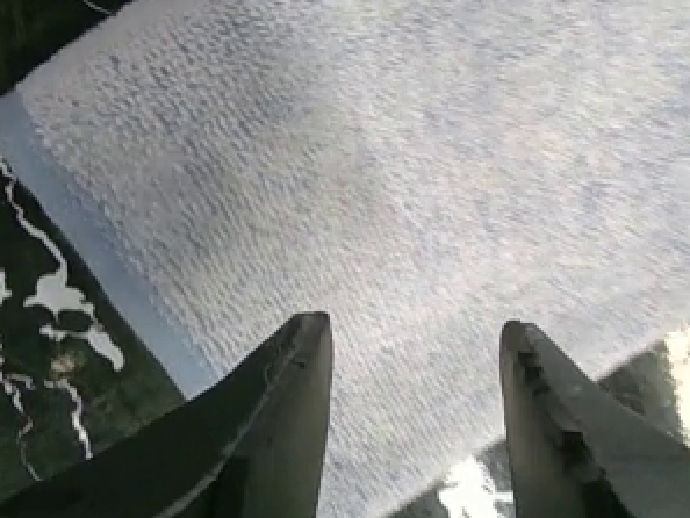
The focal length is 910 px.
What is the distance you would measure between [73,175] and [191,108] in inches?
0.84

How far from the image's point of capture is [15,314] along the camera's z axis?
0.18m

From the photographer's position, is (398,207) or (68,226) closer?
(68,226)

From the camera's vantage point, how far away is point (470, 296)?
19.2cm

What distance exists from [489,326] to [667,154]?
0.177ft

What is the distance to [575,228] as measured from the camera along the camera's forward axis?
0.630ft

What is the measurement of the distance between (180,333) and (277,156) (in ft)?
0.12

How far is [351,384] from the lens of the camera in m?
0.19

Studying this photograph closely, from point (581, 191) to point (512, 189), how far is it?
17mm

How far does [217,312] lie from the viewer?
0.17 meters

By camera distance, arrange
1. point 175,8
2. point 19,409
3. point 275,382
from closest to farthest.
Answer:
point 275,382 → point 175,8 → point 19,409

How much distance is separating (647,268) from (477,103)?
62 millimetres

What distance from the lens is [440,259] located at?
0.19m

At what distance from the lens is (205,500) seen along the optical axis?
0.08 metres

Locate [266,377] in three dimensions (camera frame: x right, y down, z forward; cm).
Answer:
(-1.0, 1.5, 11.6)

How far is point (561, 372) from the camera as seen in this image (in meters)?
0.12

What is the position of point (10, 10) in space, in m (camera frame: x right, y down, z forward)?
(-0.057, -0.042, 0.157)

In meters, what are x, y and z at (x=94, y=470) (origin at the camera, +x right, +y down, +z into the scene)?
(-0.023, 0.020, 0.088)

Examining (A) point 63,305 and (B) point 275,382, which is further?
(A) point 63,305

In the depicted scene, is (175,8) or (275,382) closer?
(275,382)

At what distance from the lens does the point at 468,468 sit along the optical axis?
24.2cm

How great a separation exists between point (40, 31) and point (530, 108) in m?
0.09

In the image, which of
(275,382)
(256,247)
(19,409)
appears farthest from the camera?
(19,409)
